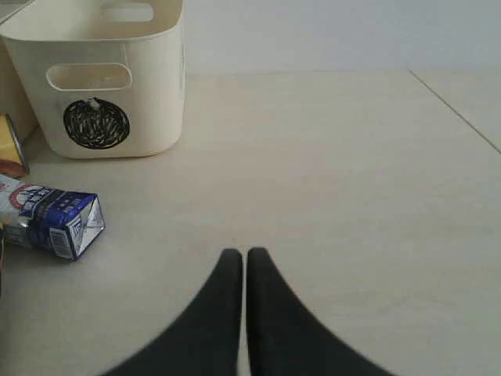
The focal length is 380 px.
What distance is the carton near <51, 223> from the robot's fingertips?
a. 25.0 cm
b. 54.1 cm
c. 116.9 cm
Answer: a
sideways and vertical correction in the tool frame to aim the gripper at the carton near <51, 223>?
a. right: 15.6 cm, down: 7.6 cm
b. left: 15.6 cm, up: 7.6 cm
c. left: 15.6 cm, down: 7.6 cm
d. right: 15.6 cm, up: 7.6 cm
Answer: c
